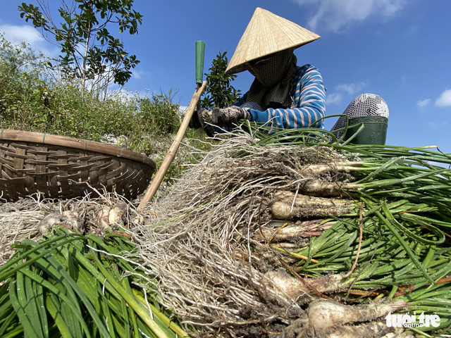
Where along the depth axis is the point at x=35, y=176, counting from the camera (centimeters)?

94.0 cm

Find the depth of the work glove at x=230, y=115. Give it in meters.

1.007 m

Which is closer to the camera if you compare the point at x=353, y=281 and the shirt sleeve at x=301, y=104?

the point at x=353, y=281

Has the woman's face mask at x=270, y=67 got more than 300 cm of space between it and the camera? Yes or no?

no

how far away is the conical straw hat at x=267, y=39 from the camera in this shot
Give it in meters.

1.194 m

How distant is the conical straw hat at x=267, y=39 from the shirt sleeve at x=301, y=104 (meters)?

0.313 m

